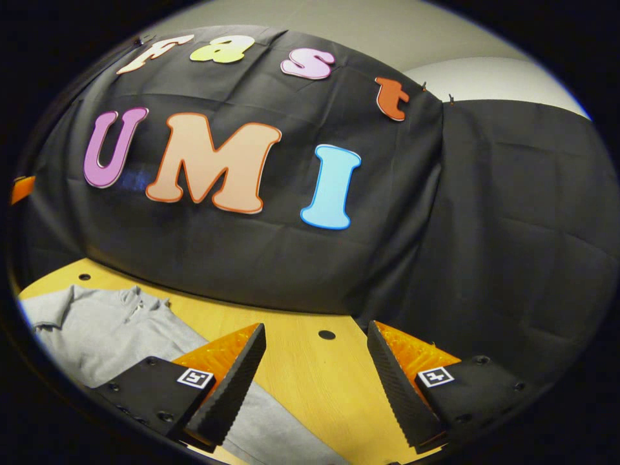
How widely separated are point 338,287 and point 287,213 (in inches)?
12.67

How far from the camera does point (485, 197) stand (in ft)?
1.80

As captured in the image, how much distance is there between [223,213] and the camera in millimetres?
555

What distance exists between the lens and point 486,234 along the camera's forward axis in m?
0.52

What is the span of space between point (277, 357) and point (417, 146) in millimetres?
991

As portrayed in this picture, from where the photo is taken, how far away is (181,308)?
0.49 meters

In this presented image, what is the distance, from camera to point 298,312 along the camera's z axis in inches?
25.46

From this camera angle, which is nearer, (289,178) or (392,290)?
(289,178)

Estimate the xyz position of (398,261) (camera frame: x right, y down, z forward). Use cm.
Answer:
(33.1, 12.3, 71.6)

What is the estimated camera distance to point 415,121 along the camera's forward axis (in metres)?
0.74

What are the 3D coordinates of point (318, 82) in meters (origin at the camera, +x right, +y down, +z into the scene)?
(0.025, -0.633, 0.579)

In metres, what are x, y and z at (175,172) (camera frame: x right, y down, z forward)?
(-0.386, -0.199, 0.482)

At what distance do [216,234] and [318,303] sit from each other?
412 mm

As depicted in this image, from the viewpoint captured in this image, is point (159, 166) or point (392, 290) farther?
point (392, 290)

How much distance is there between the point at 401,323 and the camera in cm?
68.2

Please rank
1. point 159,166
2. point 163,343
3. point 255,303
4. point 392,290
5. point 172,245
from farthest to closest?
point 392,290 → point 255,303 → point 172,245 → point 159,166 → point 163,343

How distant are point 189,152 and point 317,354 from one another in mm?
714

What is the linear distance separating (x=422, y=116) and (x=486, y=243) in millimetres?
732

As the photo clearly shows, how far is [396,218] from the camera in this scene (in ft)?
2.32

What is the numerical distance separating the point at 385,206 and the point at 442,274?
34.8 centimetres

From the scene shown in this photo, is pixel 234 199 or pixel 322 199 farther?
pixel 322 199

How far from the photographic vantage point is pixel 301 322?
1.926ft

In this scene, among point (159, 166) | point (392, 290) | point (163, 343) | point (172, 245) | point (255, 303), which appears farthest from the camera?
point (392, 290)
